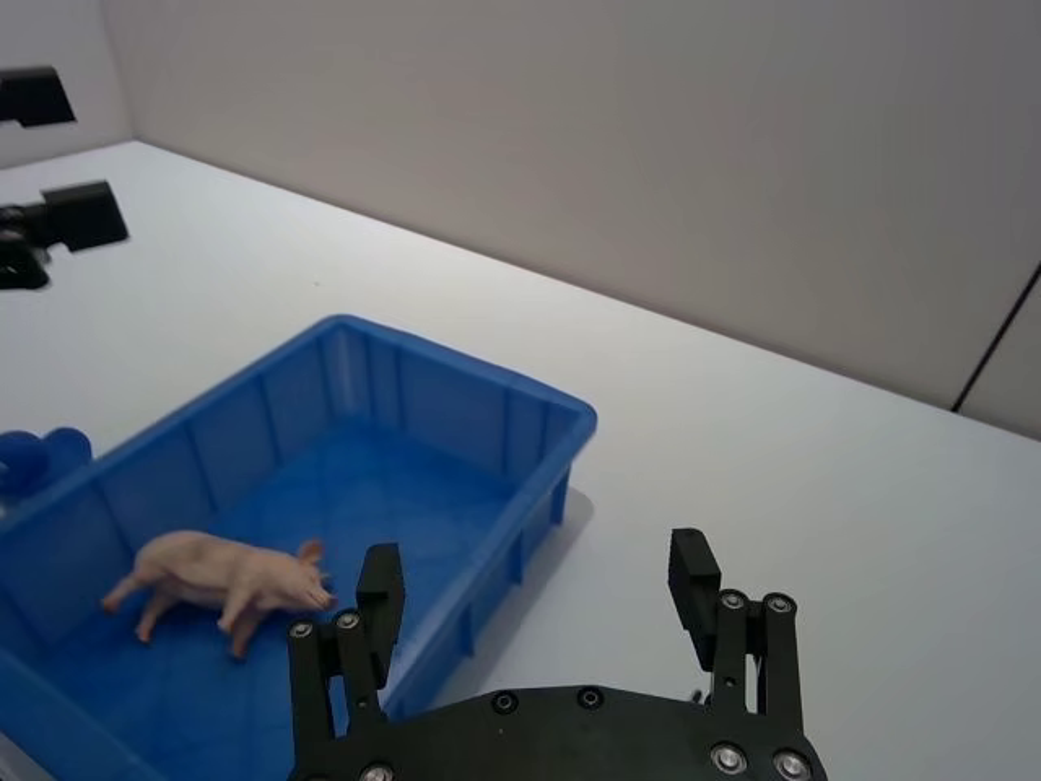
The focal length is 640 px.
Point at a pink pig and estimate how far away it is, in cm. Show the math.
Position in the image: (244, 581)
Edges: (115, 586), (333, 603)
Span in the image = √((333 - 115)² + (603 - 586)²) = 219 px
Actual span ≈ 9.3 cm
Distance = focal length · actual span / span in the image = 640 · 9.3 / 219 = 27.2 cm
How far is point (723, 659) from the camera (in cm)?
13.5
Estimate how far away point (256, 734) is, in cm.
25.7
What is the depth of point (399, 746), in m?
0.104
